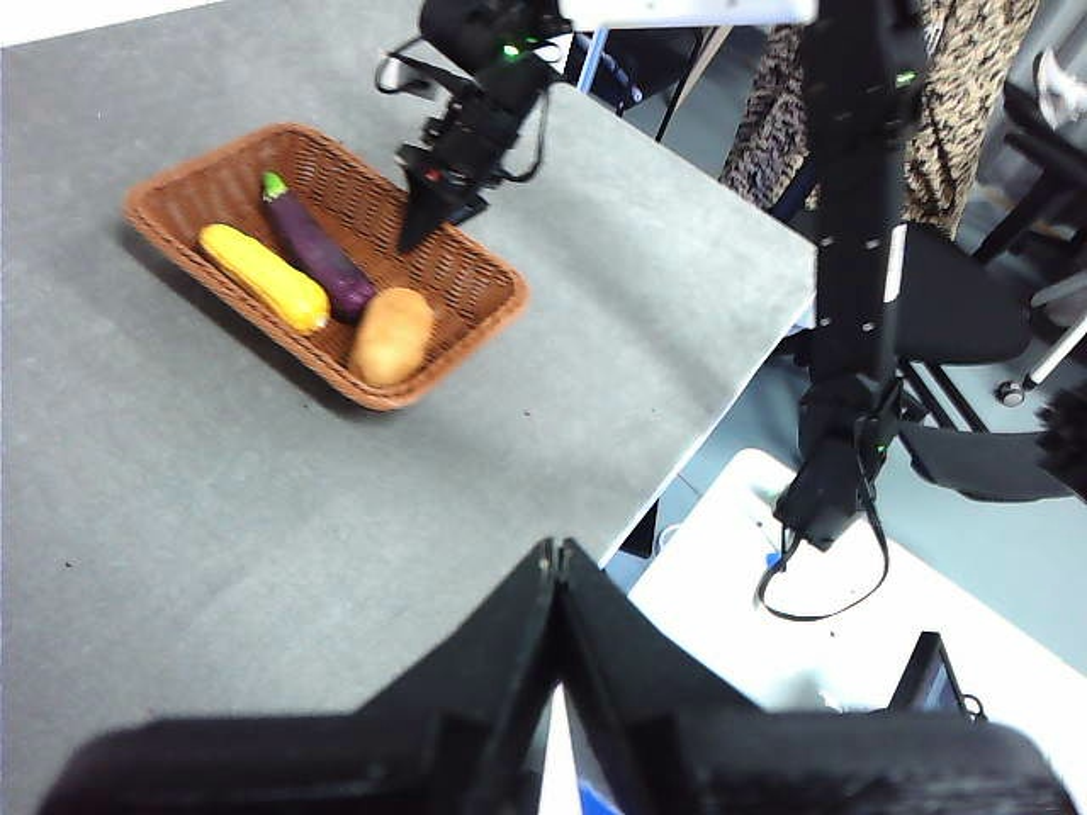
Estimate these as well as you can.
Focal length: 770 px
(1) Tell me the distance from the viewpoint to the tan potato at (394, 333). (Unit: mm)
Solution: around 611 mm
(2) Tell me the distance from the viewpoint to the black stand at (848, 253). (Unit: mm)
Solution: around 529 mm
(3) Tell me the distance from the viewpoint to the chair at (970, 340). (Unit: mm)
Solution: around 1524 mm
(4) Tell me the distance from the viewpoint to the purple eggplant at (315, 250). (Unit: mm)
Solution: around 646 mm
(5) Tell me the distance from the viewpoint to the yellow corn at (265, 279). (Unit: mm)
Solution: around 591 mm
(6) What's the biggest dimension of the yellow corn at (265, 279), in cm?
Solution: around 11.7 cm
